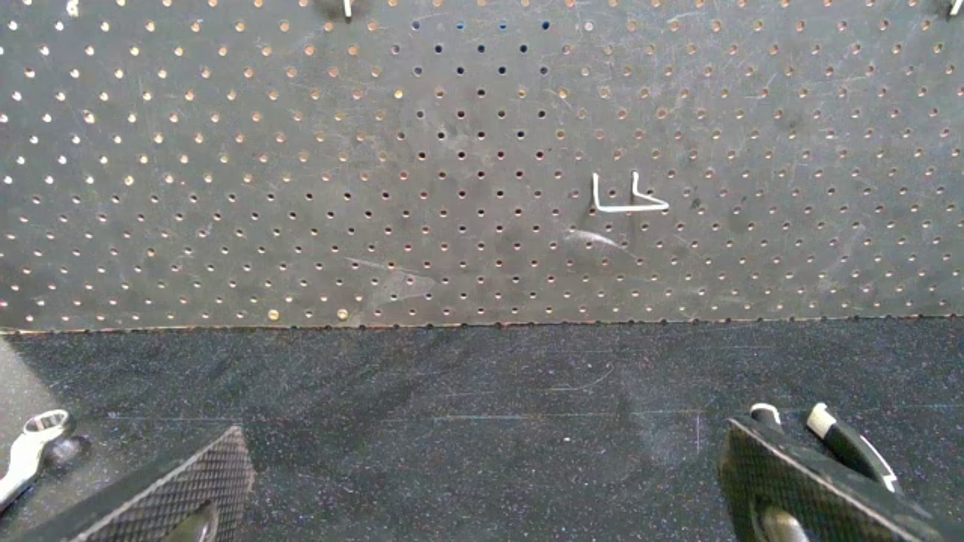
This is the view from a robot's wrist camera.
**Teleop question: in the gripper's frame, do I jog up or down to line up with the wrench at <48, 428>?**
For pointing at the wrench at <48, 428>, the required vertical shift in the tool frame is down.

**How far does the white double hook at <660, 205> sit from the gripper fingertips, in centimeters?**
Around 28.6 centimeters to the white double hook at <660, 205>.

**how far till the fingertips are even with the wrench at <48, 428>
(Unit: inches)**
About 4.8 inches along the axis.

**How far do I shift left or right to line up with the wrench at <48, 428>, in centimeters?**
Approximately 25.1 centimeters left.

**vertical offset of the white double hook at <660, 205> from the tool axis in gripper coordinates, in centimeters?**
The TCP, moving up or down in the gripper's own frame to center on the white double hook at <660, 205>, needs to go 3.5 centimeters down.

